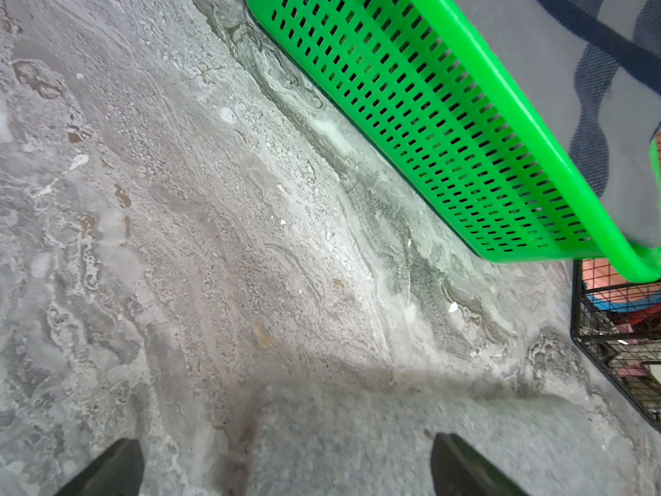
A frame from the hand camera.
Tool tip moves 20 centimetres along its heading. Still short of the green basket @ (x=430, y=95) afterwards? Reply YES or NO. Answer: NO
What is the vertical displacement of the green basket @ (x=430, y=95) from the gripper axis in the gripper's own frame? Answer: up by 9.3 centimetres
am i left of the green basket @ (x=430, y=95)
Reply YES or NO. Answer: YES
